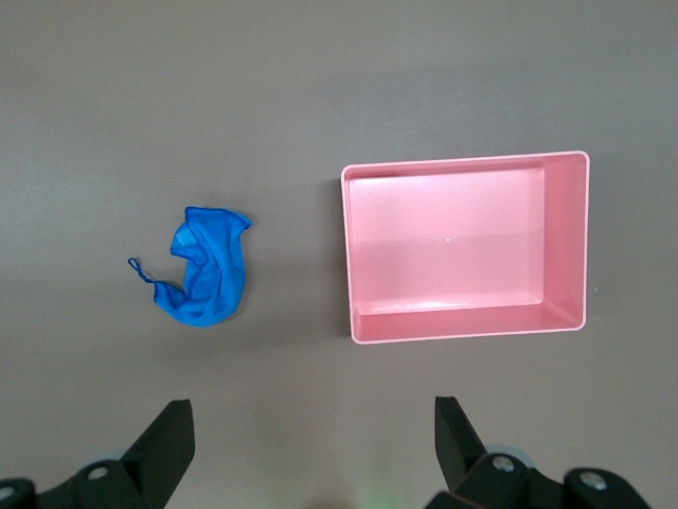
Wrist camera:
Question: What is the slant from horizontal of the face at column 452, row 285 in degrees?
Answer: ~1°

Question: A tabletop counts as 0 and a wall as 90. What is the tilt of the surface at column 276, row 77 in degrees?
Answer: ~0°

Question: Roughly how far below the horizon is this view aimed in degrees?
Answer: ~81°

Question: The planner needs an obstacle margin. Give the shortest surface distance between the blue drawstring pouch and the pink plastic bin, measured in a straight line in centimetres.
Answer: ~14.2 cm

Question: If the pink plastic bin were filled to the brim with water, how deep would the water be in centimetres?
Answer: ~9.0 cm

